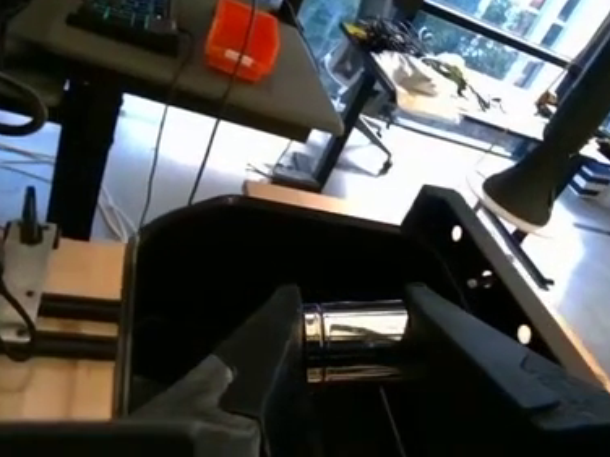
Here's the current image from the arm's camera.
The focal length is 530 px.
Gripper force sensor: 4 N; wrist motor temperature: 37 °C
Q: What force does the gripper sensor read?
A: 4 N
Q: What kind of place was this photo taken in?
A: It looks like an indoor workspace or lab with desks, cables and large windows.
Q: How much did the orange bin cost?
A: Can't tell from the photo.
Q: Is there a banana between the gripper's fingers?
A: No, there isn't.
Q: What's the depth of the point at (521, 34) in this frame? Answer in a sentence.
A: The camera is separated from the point at (521, 34) by 351 centimetres.
